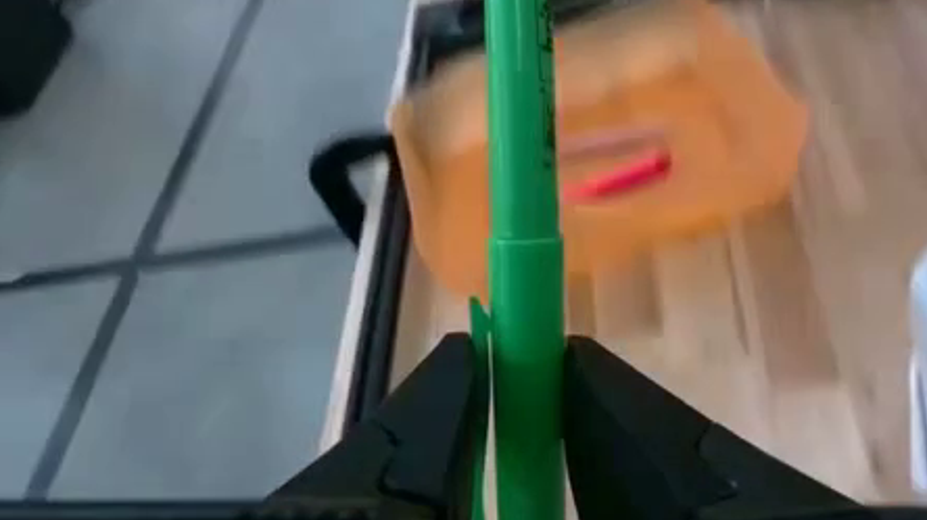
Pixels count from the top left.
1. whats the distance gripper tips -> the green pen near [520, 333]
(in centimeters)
1.3 cm away.
